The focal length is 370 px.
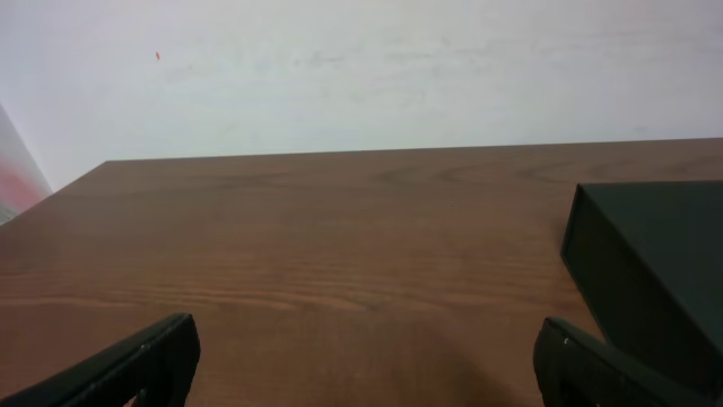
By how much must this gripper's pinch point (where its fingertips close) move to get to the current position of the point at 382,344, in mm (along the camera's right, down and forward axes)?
(15, 77, 195)

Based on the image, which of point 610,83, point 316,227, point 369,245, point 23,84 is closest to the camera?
point 369,245

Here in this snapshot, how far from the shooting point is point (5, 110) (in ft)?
2.152

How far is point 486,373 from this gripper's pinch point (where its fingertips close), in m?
0.208

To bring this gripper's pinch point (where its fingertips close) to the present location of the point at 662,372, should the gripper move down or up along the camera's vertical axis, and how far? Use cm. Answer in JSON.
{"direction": "down", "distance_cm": 6.6}

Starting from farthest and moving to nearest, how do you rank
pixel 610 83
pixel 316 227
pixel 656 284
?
pixel 610 83
pixel 316 227
pixel 656 284

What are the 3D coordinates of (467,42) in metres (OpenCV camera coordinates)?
(0.152, -0.239, 0.540)

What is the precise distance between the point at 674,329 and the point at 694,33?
0.524 m

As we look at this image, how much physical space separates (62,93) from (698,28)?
100.0 cm

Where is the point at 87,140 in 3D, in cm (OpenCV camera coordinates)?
(-51.4, -11.8, 67.4)

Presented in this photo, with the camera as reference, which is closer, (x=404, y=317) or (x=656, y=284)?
(x=656, y=284)

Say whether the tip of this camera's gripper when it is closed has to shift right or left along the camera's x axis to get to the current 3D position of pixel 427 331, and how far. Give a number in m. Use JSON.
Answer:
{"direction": "right", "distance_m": 0.052}

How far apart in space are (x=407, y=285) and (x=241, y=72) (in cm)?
44.7

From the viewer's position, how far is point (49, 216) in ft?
1.702

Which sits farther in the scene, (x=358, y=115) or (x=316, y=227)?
(x=358, y=115)

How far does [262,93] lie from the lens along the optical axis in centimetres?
60.3

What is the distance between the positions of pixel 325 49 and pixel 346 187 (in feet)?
0.725

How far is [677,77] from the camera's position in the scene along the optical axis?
541 millimetres

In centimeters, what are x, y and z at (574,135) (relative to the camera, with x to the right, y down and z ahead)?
(34.3, -11.3, 59.5)

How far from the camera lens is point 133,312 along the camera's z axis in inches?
13.43

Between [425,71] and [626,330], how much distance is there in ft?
1.439

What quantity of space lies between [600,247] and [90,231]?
1.883 ft

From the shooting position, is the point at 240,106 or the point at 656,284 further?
the point at 240,106

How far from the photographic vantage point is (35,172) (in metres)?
0.717

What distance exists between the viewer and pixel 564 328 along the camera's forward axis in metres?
0.084

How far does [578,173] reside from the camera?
499 millimetres

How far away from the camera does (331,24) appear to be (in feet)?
1.785
